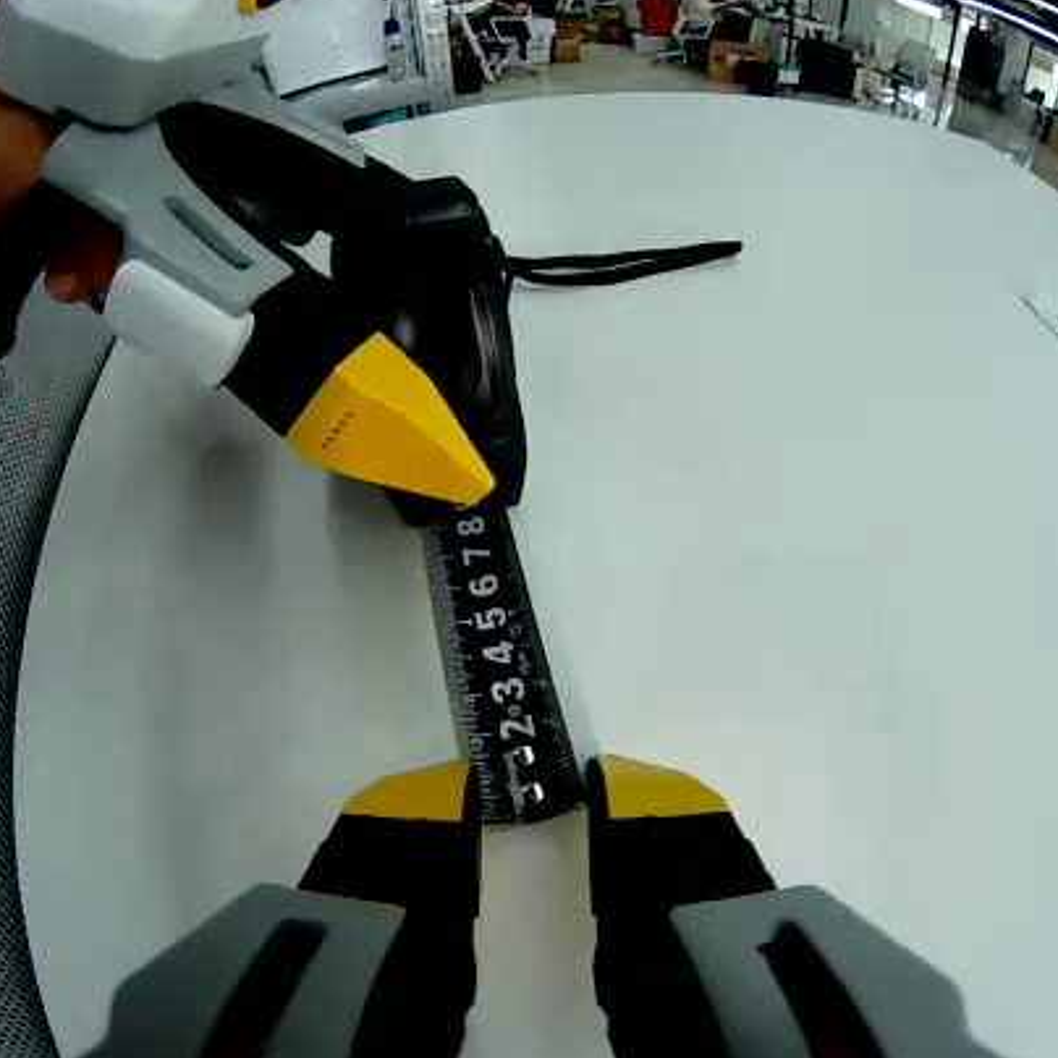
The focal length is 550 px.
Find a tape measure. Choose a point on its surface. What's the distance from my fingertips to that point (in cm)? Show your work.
Where the fingertips would meet: pixel (556, 756), depth: about 12.5 cm
Tape measure: pixel (506, 703), depth: about 12.0 cm
Forward = object depth - fingertip depth = 12.0 - 12.5 = -0.5 cm
Right of the fingertips: about -1.2 cm
Down from the fingertips: about -1.6 cm
Distance = sqrt(forward^2 + right^2 + down^2) = sqrt((-0.5)^2 + (-1.2)^2 + (-1.6)^2) = 2.1 cm
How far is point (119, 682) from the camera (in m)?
0.14
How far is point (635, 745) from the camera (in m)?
0.13
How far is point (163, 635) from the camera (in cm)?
14.6
